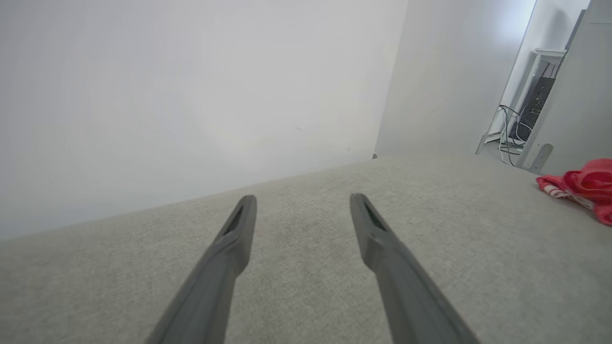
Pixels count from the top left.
Query: Which one is farther, camera-wise: the spot at <54, 252> or the spot at <356, 121>?
Result: The spot at <356, 121>.
Query: Which one is farther, camera-wise: the spot at <278, 332> or the spot at <442, 263>?
Result: The spot at <442, 263>.
Query: Which one is farther, camera-wise: the spot at <540, 308> or the spot at <414, 189>?
Result: The spot at <414, 189>.
Query: how far away is the spot at <294, 115> from the camera in this shot
Result: Around 474 mm.
